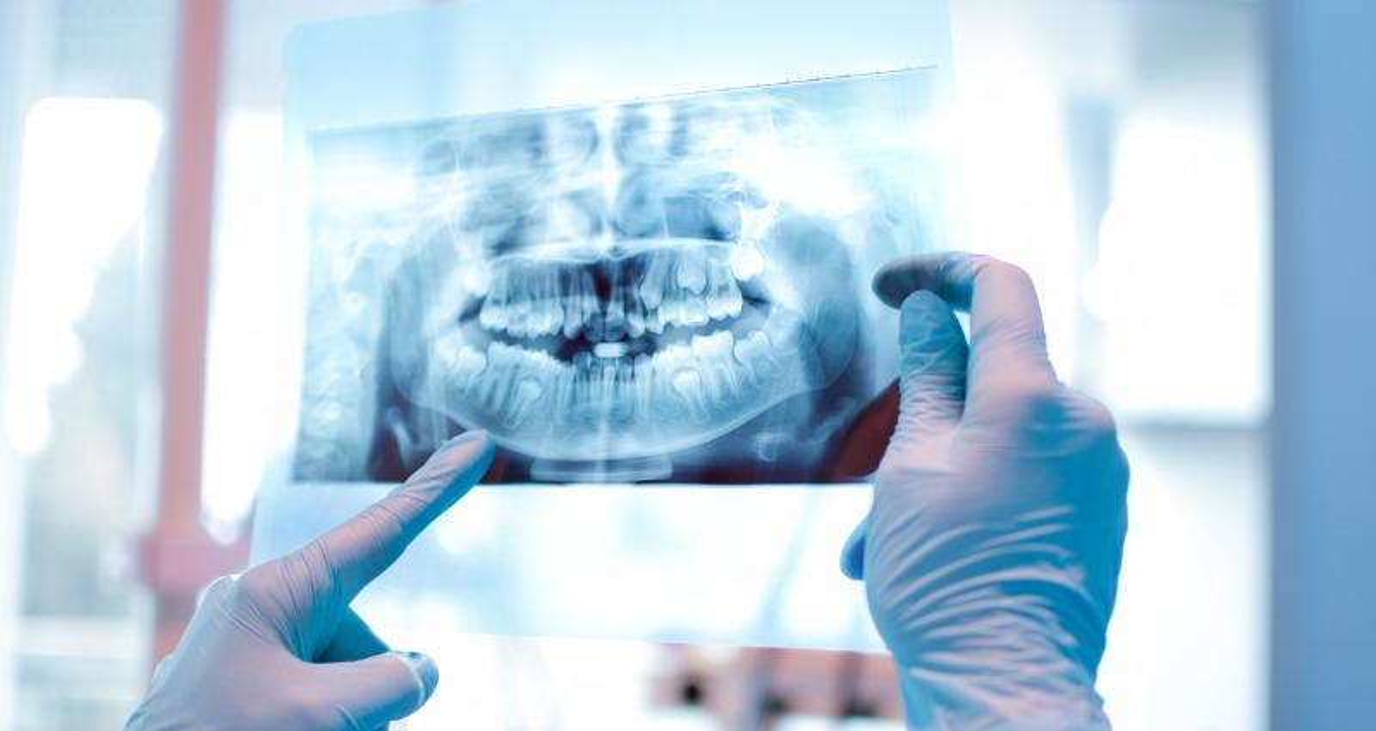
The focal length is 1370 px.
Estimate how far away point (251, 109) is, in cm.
56.6
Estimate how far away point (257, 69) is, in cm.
56.7
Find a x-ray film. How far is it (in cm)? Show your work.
Location: (611, 282)
Edges: (307, 339), (921, 226)
Size in pixels = √((921 - 307)² + (339 - 226)²) = 624 px
Real size ≈ 22.0 cm
Depth = focal length × real size / size in pixels = 1370 × 22.0 / 624 = 48.3 cm
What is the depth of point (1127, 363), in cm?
45.6
